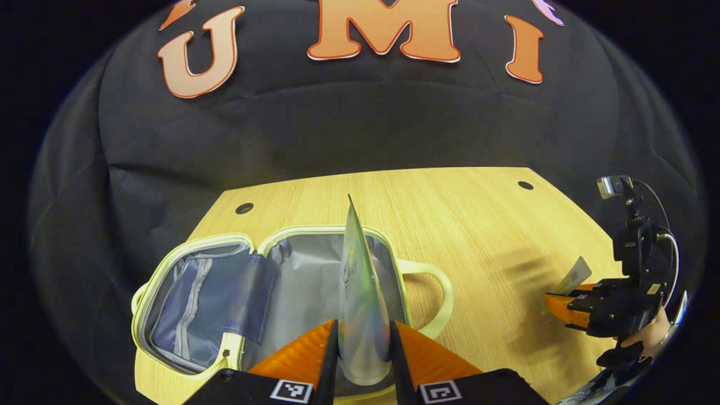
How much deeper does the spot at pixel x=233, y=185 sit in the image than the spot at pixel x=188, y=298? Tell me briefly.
The spot at pixel x=233, y=185 is 16.2 in farther back.

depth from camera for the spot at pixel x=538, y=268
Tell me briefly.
Roughly 13.2 in.

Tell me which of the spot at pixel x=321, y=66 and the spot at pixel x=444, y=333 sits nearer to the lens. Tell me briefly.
Pretty sure it's the spot at pixel x=444, y=333.

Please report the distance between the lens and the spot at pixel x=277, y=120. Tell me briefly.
22.5 in from the camera.

